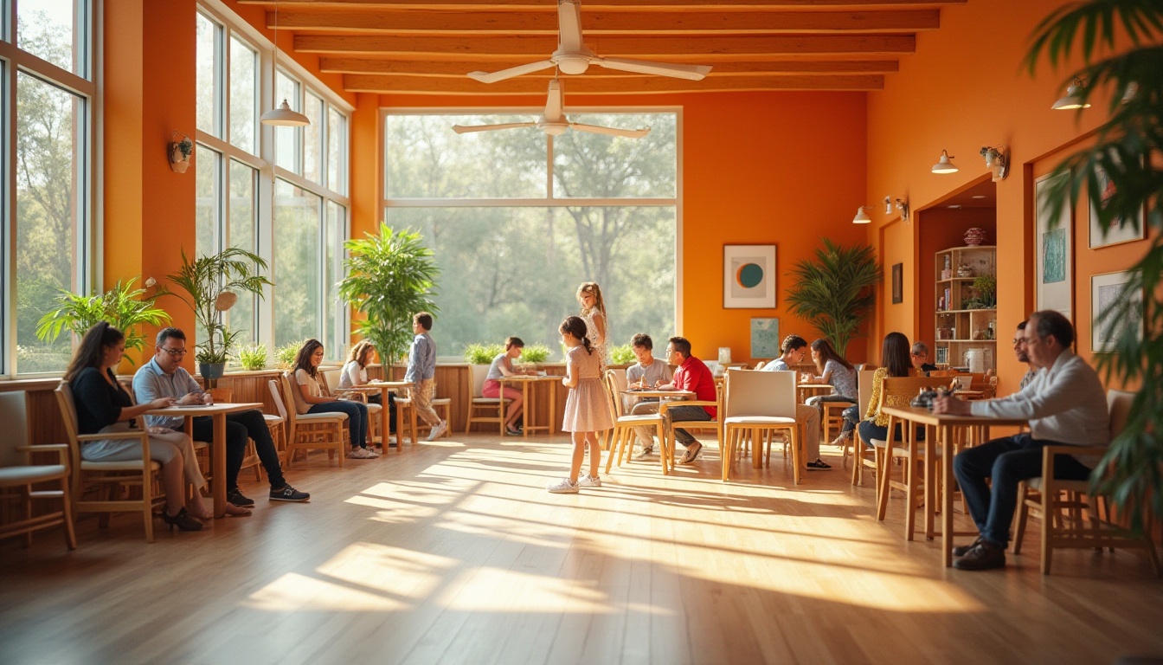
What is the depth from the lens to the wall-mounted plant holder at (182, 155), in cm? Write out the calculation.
Edge pixels: (184, 134), (173, 172)
Actual span across the line of sight ≈ 30.3 cm
Span in the image = sqrt((184 - 173)^2 + (172 - 134)^2) = 40 px
Focal length ≈ 970 px
Depth = focal length * actual span / span in the image = 970 * 30.3 / 40 = 734.8 cm
